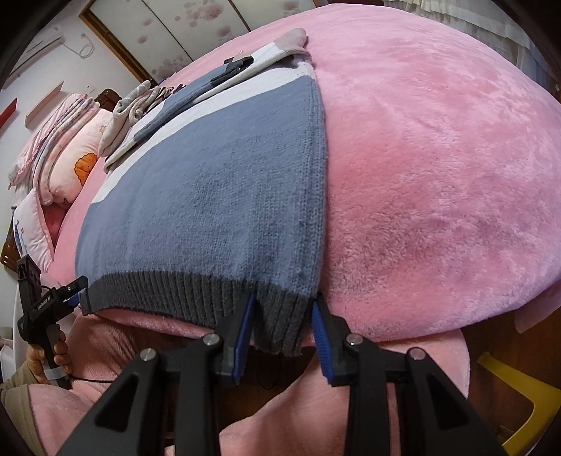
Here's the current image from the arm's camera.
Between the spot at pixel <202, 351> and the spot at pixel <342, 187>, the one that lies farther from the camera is the spot at pixel <342, 187>.
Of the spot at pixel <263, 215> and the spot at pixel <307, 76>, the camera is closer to the spot at pixel <263, 215>.
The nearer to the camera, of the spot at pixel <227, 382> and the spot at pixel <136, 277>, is the spot at pixel <227, 382>.
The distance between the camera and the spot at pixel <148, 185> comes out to 18 centimeters.
